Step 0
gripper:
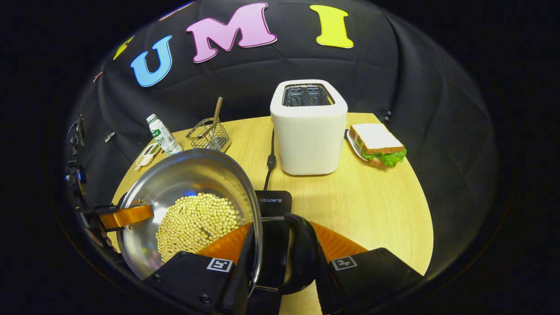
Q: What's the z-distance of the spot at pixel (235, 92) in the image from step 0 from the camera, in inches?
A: 23.0 in.
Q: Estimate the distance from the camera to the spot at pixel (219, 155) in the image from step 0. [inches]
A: 6.7 in.
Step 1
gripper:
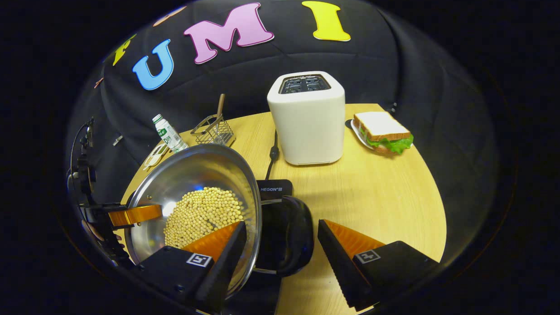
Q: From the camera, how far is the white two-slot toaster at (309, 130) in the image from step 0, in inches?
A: 8.3 in.
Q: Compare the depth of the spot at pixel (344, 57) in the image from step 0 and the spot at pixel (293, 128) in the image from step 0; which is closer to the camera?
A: The spot at pixel (293, 128) in the image from step 0.
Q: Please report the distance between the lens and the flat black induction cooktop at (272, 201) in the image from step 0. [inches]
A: 8.6 in.
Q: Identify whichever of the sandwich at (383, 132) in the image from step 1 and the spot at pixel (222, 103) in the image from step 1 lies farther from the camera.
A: The spot at pixel (222, 103) in the image from step 1.
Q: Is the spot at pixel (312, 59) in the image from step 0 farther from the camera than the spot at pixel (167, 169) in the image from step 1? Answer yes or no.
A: Yes.
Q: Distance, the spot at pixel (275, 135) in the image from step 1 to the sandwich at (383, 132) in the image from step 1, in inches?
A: 10.8 in.
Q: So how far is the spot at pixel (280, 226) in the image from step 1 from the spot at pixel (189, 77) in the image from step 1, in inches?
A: 31.2 in.
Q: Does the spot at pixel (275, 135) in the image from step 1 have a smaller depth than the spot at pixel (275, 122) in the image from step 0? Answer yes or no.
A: No.
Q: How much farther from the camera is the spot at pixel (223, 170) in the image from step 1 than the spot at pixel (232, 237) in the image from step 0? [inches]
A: 4.8 in.
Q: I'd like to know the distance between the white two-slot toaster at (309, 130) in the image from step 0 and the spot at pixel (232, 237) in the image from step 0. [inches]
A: 7.2 in.
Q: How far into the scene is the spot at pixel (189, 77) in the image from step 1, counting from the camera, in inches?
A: 20.0 in.
